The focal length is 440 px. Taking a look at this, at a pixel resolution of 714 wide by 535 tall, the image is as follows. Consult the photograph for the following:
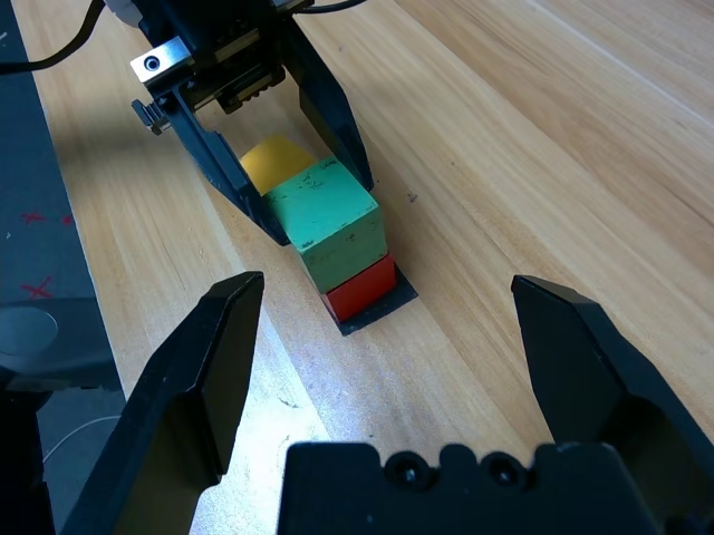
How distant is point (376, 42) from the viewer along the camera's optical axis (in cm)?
37.7

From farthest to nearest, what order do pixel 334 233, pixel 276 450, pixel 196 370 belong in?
pixel 276 450, pixel 334 233, pixel 196 370

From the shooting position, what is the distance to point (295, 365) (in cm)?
24.8

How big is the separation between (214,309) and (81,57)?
1.440 feet

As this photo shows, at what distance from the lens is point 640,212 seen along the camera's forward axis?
26.6cm

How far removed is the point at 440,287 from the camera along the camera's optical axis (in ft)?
0.853

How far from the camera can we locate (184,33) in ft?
0.581

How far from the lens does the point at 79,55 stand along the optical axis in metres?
0.416

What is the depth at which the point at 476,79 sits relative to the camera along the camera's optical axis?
1.115ft

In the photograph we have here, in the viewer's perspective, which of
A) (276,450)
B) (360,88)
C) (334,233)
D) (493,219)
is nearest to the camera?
(334,233)

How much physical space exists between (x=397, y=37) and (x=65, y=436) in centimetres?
107.6

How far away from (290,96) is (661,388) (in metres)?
0.340

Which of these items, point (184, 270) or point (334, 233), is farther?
point (184, 270)

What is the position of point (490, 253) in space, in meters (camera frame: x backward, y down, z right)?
(-0.266, -0.008, 0.084)

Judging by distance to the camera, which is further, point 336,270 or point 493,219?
point 493,219

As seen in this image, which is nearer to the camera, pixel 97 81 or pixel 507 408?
pixel 507 408

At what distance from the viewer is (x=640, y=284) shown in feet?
0.799

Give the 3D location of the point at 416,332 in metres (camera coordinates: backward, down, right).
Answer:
(-0.248, 0.037, 0.036)

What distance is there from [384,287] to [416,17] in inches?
10.69

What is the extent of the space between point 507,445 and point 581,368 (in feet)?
0.456

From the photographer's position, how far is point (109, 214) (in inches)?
12.50

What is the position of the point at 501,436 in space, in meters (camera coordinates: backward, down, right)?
(-0.215, 0.083, 0.073)

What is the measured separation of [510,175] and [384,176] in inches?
3.30
